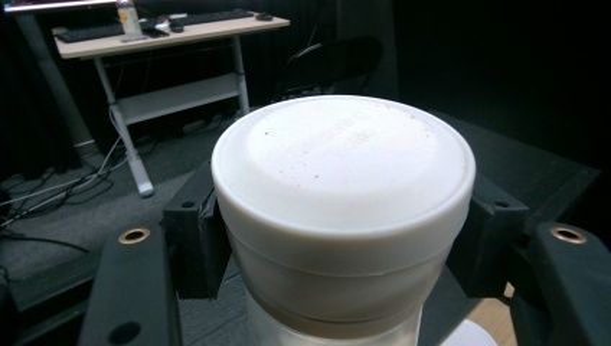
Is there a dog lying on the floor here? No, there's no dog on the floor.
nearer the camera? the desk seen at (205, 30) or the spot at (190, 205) spot at (190, 205)
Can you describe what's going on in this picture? A dark two-fingered gripper is holding a pale container with a round lid, seen from close above. Behind it is a dim room with a light-topped desk carrying a keyboard and a bottle, a dark chair, and loose cables on the floor.
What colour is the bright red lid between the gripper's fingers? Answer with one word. White
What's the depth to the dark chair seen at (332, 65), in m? 1.098
